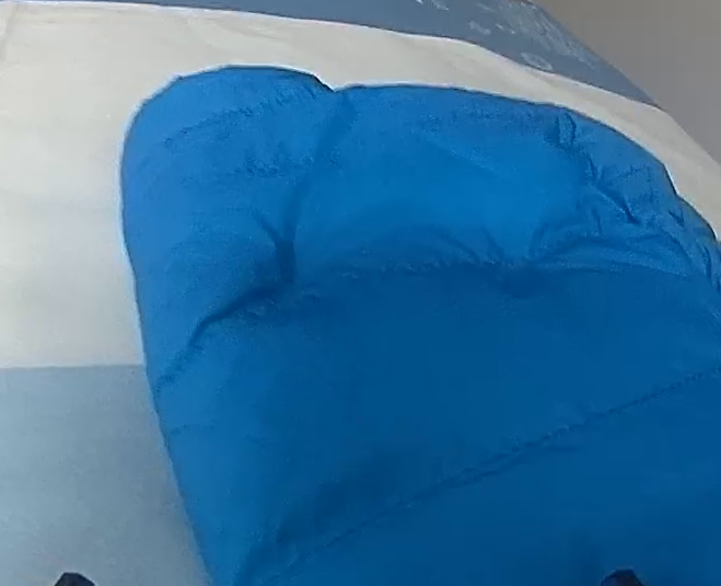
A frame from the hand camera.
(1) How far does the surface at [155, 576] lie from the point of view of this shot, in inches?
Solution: Its depth is about 5.5 inches.
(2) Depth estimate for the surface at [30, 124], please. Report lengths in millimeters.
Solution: Looks like 263 millimeters.
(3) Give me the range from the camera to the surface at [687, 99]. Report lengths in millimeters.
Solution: 1189 millimeters from the camera.
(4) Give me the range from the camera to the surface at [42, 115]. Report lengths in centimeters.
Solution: About 27.0 centimeters from the camera.
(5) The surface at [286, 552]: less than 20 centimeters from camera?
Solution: yes
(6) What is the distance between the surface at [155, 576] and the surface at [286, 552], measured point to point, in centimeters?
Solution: My estimate is 4.5 centimeters.
